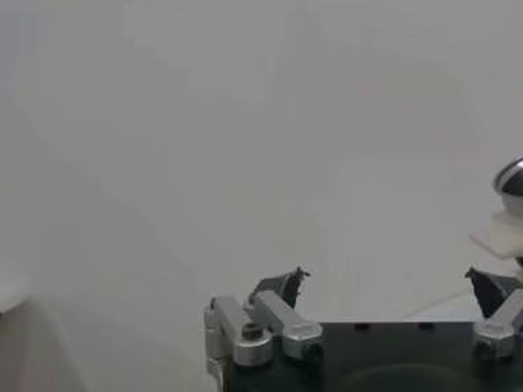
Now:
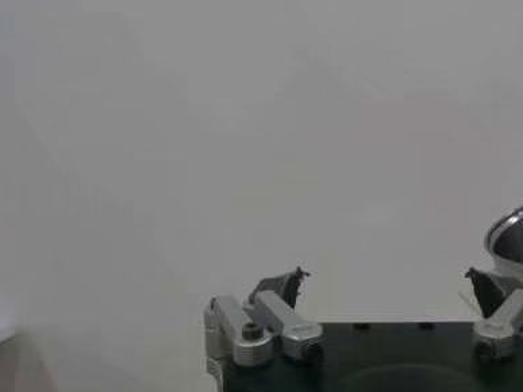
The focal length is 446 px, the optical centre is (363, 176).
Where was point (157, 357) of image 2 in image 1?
[166, 319]
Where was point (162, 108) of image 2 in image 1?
[159, 68]
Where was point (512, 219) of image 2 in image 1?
[522, 163]
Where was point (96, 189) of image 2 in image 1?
[96, 153]
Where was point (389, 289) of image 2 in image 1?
[395, 247]
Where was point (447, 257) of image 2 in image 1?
[453, 213]
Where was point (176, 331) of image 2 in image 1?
[183, 294]
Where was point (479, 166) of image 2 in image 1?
[483, 120]
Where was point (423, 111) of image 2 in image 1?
[425, 64]
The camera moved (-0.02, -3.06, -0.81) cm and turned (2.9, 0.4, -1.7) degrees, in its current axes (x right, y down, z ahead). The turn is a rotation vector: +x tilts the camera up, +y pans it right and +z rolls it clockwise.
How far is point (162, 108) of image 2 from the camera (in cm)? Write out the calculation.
In image 1: (159, 68)
Lens distortion: small
With the camera's turn undone = (159, 68) rotated by (-2.9, -0.4, 1.7) degrees = (160, 85)
Disparity in y = 85 − 108 = -23 px
Pixels from centre = 85 − 176 = -91 px
Depth = (focal length × move down − pixels from centre × move ahead) / disparity = (446 × (-3.06) − (-91) × (-0.81)) / (-23) = (-1364.76 − 73.71) / (-23) = -1438.47 / (-23) = 62.5 cm
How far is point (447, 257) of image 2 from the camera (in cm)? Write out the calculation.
In image 1: (453, 213)
Lens distortion: small
With the camera's turn undone = (453, 213) rotated by (-2.9, -0.4, 1.7) degrees = (449, 238)
Disparity in y = 238 − 257 = -19 px
Pixels from centre = 238 − 176 = 62 px
Depth = (focal length × move down − pixels from centre × move ahead) / disparity = (446 × (-3.06) − 62 × (-0.81)) / (-19) = (-1364.76 − (-50.22)) / (-19) = -1314.54 / (-19) = 69.2 cm
